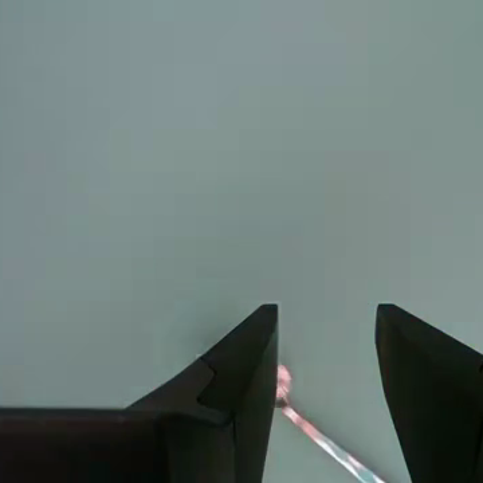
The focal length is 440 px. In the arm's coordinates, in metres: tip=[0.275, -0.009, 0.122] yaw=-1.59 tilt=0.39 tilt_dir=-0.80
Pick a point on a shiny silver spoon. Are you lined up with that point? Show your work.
Shiny silver spoon: pixel (349, 462)
Going straight down, the gripper lands at: (238, 263)
Error right in the picture ≈ 0.068 m
Error up in the picture ≈ -0.127 m
Picture right, in the arm's axes = (cos(yaw), sin(yaw)) = (cos(-1.59), sin(-1.59)) = (-0.019, -1.000)
Picture up, in the arm's axes = (-sin(yaw), cos(yaw)) = (1.000, -0.019)
Move = error right · picture right + error up · picture up = 0.068 · (-0.019, -1.000) + (-0.127) · (1.000, -0.019) = (-0.128, -0.066) m
New position = tip + move = (0.275, -0.009) + (-0.128, -0.066) = (0.147, -0.075) m
Distance to move = √((-0.128)² + (-0.066)²) = 0.144 m
Lined up (within 0.02 m)? 0.144 ≥ 0.02, so no
